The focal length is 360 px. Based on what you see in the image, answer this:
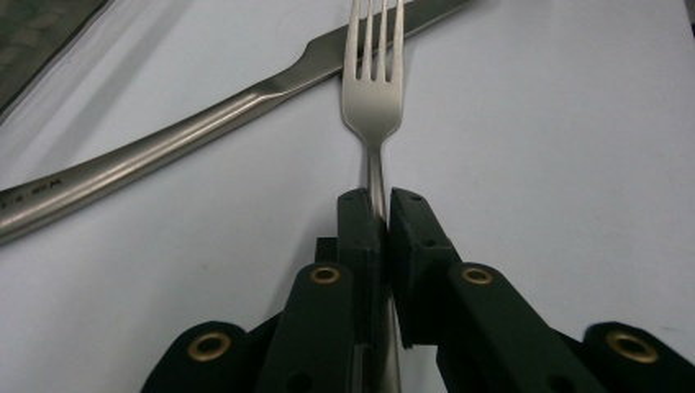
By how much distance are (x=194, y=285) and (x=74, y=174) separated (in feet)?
0.181

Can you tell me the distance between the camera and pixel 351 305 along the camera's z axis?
61 millimetres

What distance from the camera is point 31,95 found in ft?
0.429

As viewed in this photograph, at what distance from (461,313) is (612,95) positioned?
14.2 centimetres

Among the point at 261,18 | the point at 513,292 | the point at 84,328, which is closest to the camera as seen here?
the point at 513,292

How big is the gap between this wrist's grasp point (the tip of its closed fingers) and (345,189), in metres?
0.016

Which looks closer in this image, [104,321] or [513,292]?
[513,292]

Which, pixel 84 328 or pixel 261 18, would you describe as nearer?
pixel 84 328

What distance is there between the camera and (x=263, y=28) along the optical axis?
15.4 centimetres

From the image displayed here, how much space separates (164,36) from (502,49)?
14.6 centimetres

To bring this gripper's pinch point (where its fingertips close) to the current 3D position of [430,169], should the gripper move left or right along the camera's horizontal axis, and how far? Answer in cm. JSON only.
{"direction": "right", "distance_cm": 2.0}

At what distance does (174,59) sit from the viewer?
0.143 metres

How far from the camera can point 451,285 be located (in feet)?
0.218

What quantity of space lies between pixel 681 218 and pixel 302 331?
14.4 centimetres

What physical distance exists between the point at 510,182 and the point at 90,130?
15.2 cm

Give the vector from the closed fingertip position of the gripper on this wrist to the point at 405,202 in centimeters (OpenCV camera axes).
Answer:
(0.5, -0.6, -2.4)

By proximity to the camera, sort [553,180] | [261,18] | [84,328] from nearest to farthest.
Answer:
[84,328]
[553,180]
[261,18]

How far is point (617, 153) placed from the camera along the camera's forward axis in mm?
136

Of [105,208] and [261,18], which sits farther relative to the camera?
[261,18]

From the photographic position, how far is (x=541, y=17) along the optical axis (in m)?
0.169

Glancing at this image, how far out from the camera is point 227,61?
0.475 ft

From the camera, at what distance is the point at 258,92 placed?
13.2 cm

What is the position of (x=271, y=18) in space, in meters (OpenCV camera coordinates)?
(-0.034, -0.079, 0.157)

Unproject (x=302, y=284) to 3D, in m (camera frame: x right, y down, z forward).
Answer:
(-0.008, 0.016, 0.067)

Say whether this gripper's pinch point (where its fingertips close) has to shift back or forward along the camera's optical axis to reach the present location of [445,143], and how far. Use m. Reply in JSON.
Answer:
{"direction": "forward", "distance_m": 0.020}

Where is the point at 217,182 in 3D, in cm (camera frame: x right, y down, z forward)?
(-4.4, -0.5, 12.0)

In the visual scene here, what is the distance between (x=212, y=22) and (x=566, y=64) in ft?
0.513
